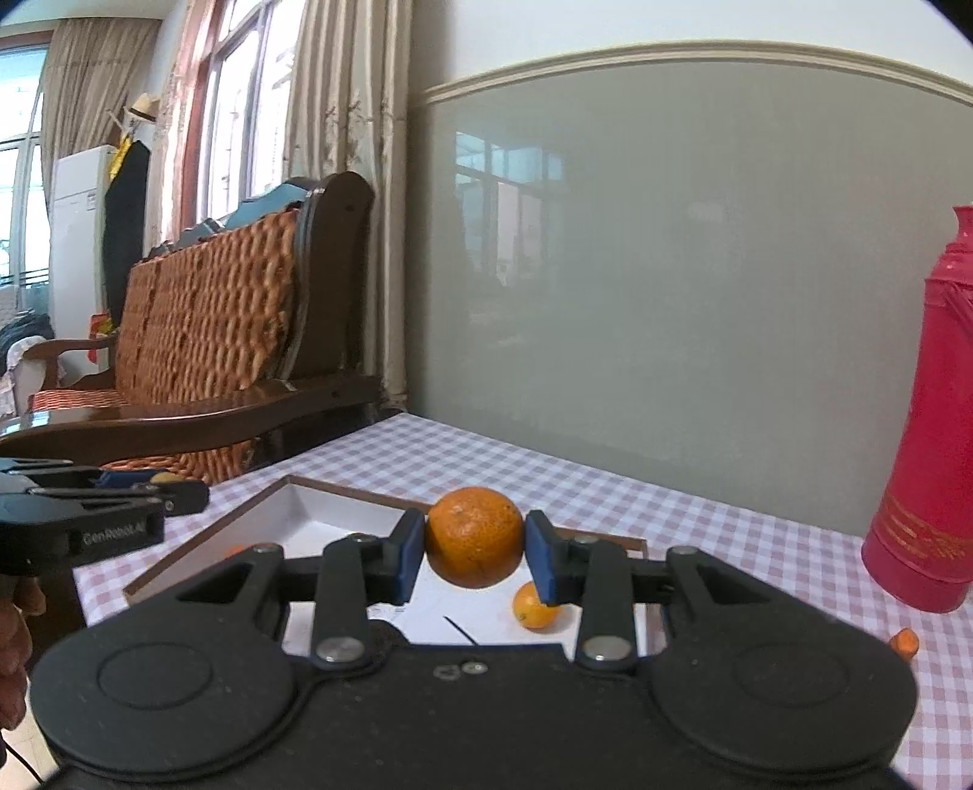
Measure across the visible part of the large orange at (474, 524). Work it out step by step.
Physical size ≈ 3.1 cm
Edges: (474, 486), (474, 588)
Size in pixels = 588 − 486 = 102 px
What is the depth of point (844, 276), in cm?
35.3
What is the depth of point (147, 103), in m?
1.382
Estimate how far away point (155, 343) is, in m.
1.063
